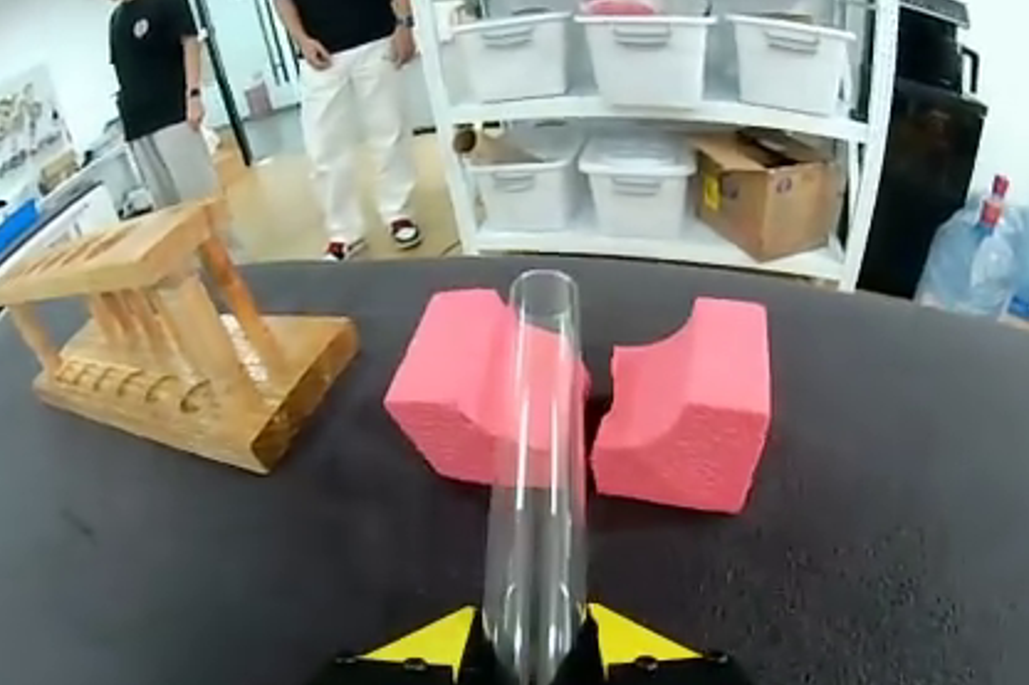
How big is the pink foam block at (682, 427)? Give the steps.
True size ≈ 5.3 cm
Edges: (670, 503), (704, 300)
Size in the image = √((704 − 670)² + (503 − 300)²) = 206 px
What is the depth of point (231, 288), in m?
0.158
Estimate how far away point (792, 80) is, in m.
0.915
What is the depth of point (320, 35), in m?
1.254
